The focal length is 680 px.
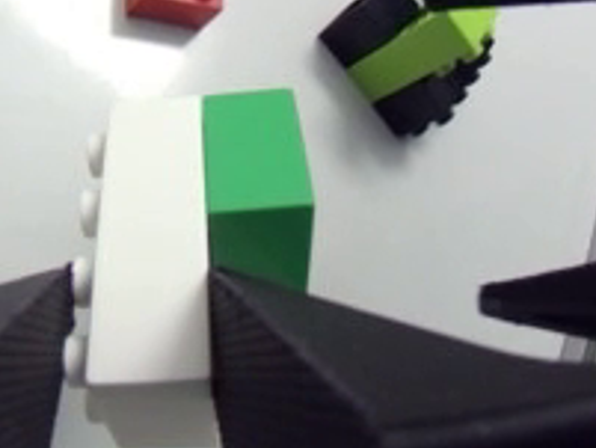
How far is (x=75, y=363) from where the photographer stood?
111mm

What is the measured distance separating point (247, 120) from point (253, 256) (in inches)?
1.12

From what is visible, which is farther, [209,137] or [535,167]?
[535,167]

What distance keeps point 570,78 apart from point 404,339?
1.239 ft

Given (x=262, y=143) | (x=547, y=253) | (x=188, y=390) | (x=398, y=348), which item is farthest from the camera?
(x=547, y=253)

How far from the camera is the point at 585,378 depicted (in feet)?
0.188

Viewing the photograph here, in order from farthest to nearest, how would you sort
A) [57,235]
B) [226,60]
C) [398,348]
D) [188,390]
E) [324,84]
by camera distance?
[324,84] > [226,60] > [57,235] > [188,390] > [398,348]

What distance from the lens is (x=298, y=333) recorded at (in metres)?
0.074

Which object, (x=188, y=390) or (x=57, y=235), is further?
(x=57, y=235)

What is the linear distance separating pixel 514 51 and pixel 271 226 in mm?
287

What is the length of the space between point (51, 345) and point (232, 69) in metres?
0.173

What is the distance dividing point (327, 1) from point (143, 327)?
21.5 cm

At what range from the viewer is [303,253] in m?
0.136

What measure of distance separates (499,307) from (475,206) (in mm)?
208

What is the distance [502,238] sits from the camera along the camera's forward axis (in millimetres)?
329

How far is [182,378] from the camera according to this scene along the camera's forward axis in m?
0.108

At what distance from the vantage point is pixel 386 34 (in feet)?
0.858

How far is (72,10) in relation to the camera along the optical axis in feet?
0.719

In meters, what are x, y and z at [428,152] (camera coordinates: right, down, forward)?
(0.061, -0.031, 0.308)

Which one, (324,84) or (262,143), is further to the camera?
(324,84)

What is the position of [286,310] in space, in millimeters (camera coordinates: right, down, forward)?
(-1, 11, 87)

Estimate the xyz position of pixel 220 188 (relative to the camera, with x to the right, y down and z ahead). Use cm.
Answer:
(-1.5, -0.7, 12.8)

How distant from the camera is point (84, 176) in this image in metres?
0.213
